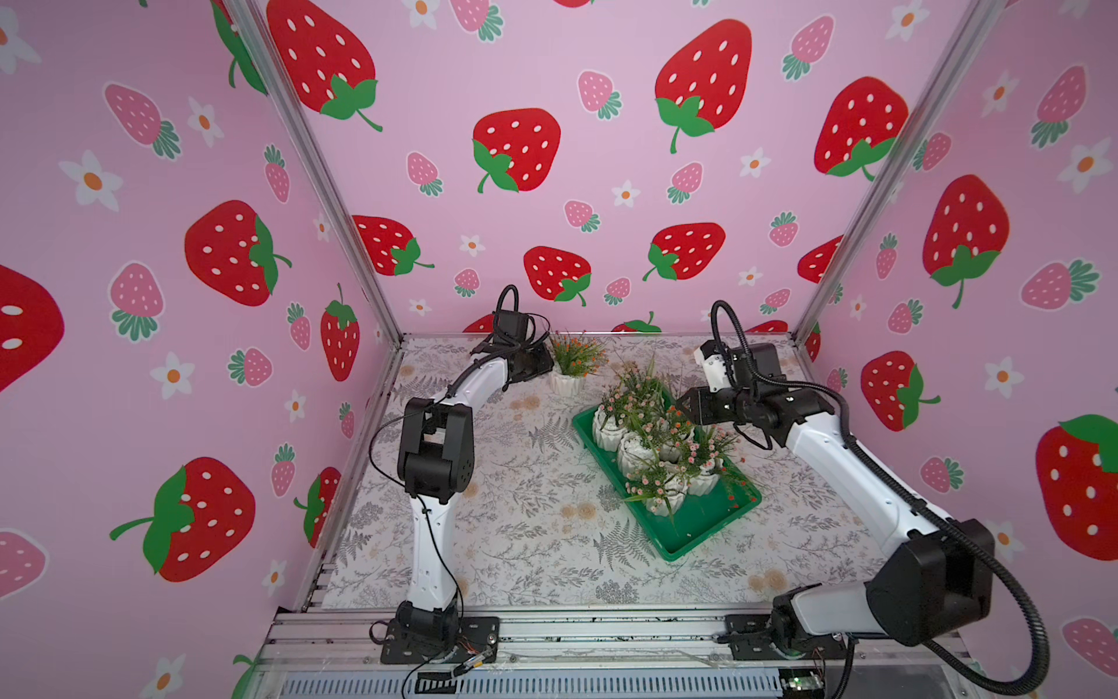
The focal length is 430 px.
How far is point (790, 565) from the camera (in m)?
0.836
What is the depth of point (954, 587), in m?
0.445
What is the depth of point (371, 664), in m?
0.733
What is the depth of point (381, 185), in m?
0.936
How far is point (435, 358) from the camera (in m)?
1.186
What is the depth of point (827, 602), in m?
0.580
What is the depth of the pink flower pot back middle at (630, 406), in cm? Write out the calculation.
Edge pixels: (604, 448), (655, 365)
Real span ≈ 22.3 cm
Span in the image = sqrt((655 - 604)^2 + (448 - 365)^2) = 97 px
Distance from the camera = focal length * real span / span in the image = 430 * 22.3 / 97 = 98.9 cm
